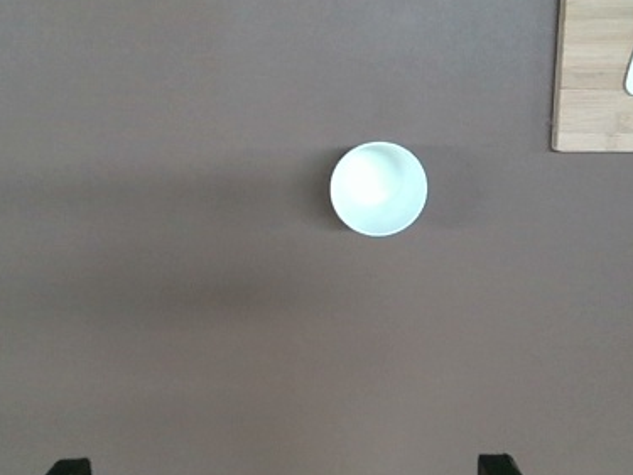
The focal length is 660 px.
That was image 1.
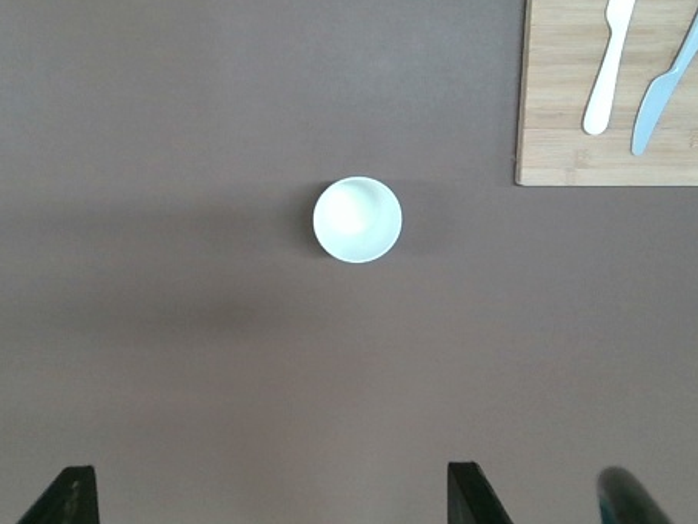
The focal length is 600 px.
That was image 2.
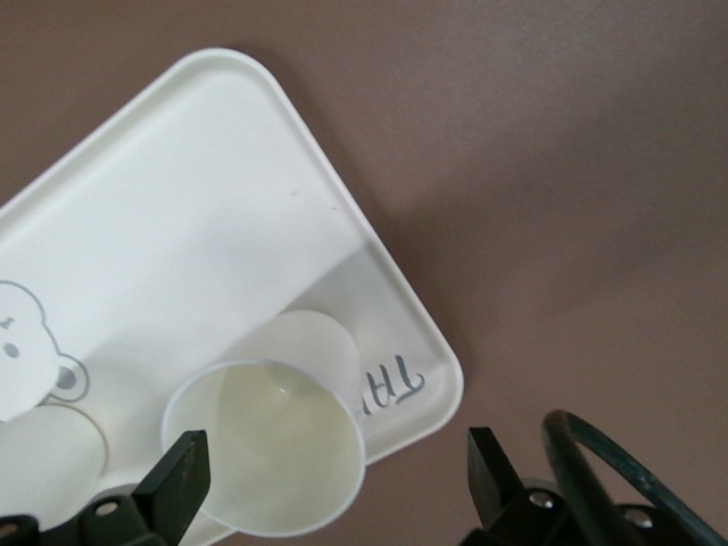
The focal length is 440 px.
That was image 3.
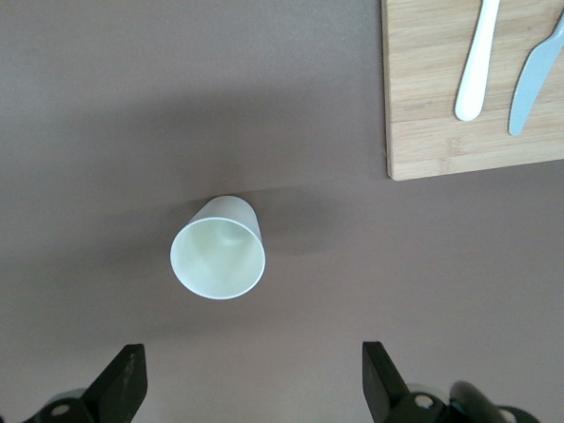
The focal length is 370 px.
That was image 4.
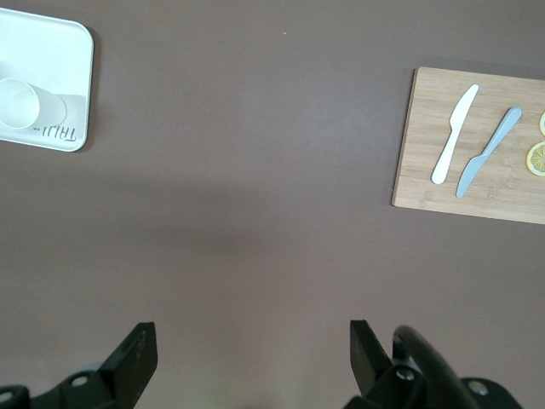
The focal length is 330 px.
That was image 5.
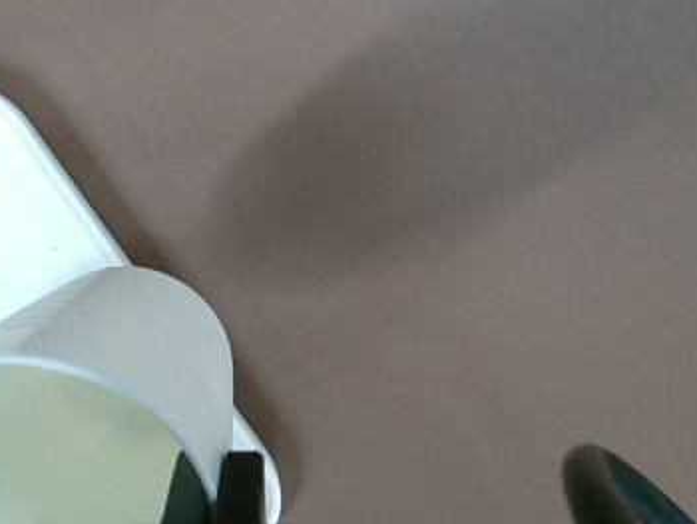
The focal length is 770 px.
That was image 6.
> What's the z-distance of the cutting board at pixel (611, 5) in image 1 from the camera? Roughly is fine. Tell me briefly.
22 inches or so.
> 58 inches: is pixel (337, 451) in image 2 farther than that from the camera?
no
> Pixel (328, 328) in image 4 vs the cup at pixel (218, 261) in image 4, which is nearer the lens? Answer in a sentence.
The cup at pixel (218, 261) in image 4 is nearer the lens.
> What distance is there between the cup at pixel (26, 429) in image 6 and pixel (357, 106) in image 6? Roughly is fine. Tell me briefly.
Around 6 inches.
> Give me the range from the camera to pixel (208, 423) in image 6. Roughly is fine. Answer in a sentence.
It's about 6 inches away.
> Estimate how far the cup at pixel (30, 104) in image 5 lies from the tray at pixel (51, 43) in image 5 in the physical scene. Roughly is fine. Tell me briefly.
Roughly 4 inches in a straight line.
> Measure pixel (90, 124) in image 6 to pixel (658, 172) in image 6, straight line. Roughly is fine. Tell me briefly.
Roughly 8 inches.
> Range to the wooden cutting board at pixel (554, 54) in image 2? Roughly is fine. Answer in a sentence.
I'd estimate 22 inches.
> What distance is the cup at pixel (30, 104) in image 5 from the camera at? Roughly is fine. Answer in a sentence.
It's 22 inches away.
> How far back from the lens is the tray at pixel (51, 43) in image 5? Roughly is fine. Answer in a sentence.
The tray at pixel (51, 43) in image 5 sits about 22 inches away.
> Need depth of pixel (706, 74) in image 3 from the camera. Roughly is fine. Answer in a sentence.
The depth is 8 inches.
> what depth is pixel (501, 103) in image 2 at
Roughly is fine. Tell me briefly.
Roughly 23 inches from the viewpoint.
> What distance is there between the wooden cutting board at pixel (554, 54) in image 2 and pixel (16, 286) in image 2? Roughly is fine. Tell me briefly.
~23 inches
